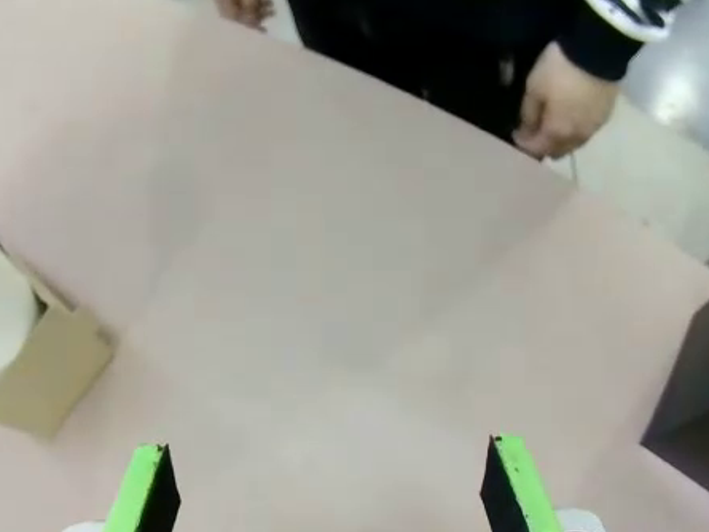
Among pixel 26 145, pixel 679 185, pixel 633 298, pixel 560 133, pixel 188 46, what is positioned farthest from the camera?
pixel 679 185

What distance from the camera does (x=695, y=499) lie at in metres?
0.321

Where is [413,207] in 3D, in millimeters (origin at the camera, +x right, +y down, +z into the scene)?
(43, -43, 422)

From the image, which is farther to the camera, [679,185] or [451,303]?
[679,185]

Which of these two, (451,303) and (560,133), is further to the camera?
(560,133)

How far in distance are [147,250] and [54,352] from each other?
0.118 metres

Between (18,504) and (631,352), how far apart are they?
1.443ft

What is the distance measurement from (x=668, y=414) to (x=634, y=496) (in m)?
0.057

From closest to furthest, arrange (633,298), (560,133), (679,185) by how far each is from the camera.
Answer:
(633,298)
(560,133)
(679,185)

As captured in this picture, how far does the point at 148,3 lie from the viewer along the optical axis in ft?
1.804

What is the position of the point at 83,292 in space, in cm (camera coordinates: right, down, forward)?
(-20.2, 1.8, 40.2)

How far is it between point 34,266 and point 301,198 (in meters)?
0.221

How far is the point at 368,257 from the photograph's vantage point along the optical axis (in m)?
0.406

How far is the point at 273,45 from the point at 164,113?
0.119m

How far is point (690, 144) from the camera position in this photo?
157.8 cm

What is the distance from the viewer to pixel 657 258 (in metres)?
0.398

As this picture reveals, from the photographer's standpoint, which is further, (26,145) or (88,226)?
(26,145)

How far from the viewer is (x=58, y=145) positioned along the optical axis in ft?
1.537

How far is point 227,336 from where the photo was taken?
38.3 cm

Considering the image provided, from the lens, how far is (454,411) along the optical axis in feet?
1.166

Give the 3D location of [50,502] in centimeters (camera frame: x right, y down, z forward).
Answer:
(-20.5, 16.0, 33.3)

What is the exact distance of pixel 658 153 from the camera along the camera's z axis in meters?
1.563

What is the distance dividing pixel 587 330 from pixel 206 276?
26.9 cm
